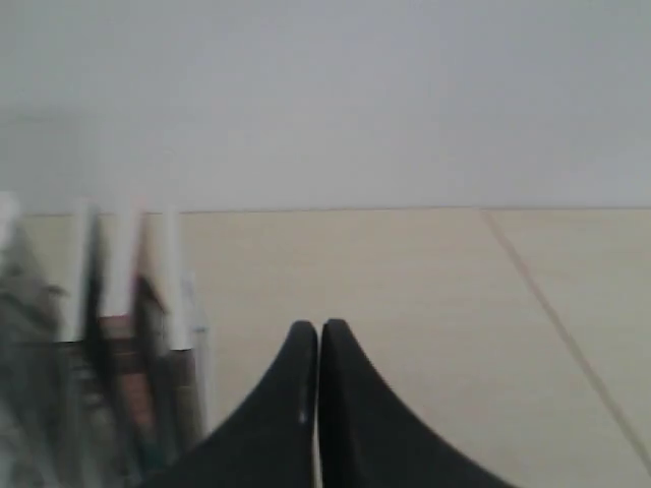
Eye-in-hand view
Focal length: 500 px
(1) The point at (532, 266) to the rack located at (154, 336), how far? Report lengths in meters.
Solution: 0.508
(2) How much distance separates the camera from the rack located at (154, 336)? Report lengths in meters.
Solution: 0.411
(3) What's the depth of the point at (478, 45) in this frame? Report lengths in meters.
Solution: 0.610
